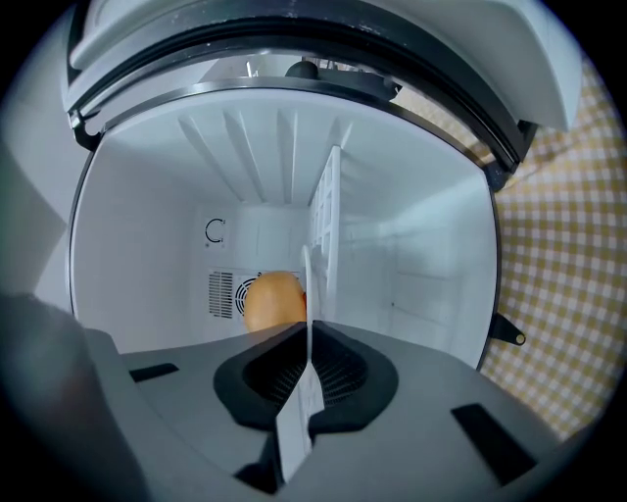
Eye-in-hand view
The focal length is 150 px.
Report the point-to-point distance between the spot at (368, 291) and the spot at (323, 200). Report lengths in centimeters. 21.9
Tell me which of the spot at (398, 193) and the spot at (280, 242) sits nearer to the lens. spot at (398, 193)
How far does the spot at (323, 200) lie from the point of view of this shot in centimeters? 14.6
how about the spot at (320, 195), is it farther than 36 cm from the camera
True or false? False
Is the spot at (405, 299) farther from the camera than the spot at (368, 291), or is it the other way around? spot at (368, 291)
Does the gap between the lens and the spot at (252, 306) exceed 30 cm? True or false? False
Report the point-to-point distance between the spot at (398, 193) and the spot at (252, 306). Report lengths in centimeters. 22.9
